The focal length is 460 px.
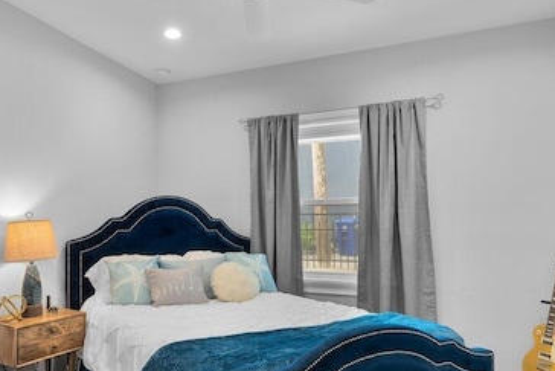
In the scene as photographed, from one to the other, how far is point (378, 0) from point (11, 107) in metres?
2.52

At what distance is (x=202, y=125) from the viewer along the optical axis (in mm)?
4501

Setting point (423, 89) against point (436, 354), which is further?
point (423, 89)

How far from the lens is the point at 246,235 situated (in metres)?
4.29

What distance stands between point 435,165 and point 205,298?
6.81 ft

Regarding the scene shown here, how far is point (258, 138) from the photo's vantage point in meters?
4.21

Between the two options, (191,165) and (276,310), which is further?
(191,165)

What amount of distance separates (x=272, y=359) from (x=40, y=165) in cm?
222

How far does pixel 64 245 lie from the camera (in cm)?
328

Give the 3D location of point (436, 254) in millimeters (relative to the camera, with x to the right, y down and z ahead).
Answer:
(1225, 551, 3748)

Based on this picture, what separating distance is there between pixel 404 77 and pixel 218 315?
2.45 meters

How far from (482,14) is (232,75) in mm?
2079

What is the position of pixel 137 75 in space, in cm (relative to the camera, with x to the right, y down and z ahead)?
(-135, -105, 436)

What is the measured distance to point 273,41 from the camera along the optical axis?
3796 millimetres

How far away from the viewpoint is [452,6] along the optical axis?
336cm

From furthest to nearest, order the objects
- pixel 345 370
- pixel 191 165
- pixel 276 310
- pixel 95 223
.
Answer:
pixel 191 165, pixel 95 223, pixel 276 310, pixel 345 370

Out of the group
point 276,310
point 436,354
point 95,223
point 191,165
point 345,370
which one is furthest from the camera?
point 191,165

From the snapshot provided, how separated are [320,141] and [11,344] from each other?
296cm

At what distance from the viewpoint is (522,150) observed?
3643 millimetres

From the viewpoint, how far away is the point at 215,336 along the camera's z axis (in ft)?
7.57

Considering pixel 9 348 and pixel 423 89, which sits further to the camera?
pixel 423 89

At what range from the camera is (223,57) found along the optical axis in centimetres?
404

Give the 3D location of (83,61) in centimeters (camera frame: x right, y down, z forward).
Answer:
(-157, -99, 359)
